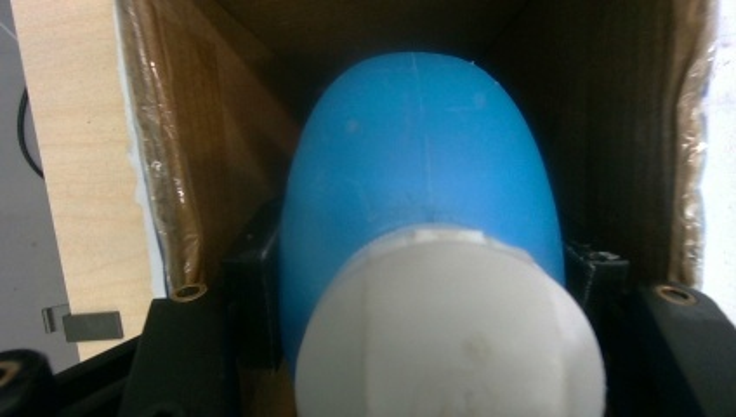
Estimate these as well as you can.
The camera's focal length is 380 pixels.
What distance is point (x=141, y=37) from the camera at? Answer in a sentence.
I'd estimate 0.065 m.
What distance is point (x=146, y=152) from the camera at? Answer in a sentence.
I'd estimate 0.070 m.
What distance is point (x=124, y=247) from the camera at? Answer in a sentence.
I'd estimate 0.251 m.
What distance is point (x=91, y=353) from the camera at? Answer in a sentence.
I'd estimate 0.262 m.
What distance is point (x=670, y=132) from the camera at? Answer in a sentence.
I'd estimate 0.066 m.
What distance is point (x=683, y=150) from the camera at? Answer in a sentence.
I'd estimate 0.064 m.
